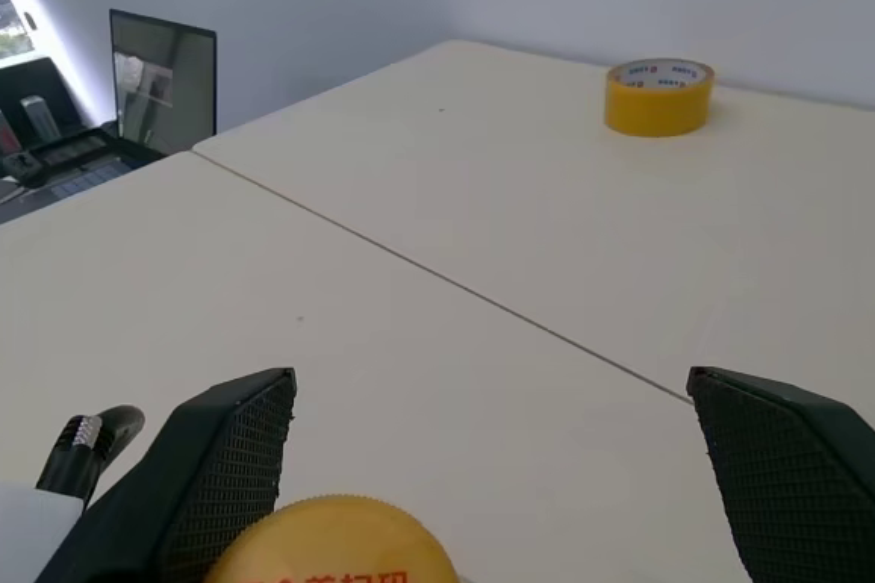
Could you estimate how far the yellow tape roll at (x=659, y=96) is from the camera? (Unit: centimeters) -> approx. 46.6 cm
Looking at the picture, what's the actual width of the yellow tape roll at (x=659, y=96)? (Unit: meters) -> approx. 0.080 m
